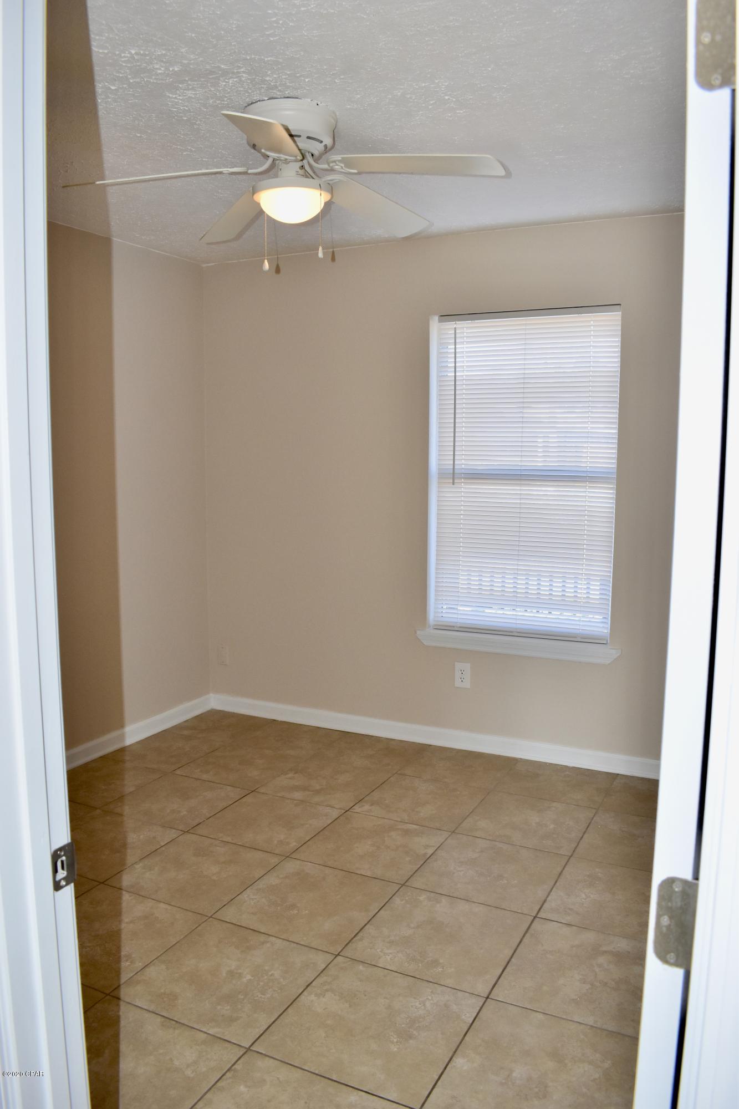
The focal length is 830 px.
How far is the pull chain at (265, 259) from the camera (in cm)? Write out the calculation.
Endpoints: (265, 214), (265, 271)
Real span: about 17.9 cm
Apparent span = 271 - 214 = 57 px
Depth = focal length * real span / apparent span = 830 * 17.9 / 57 = 260.6 cm
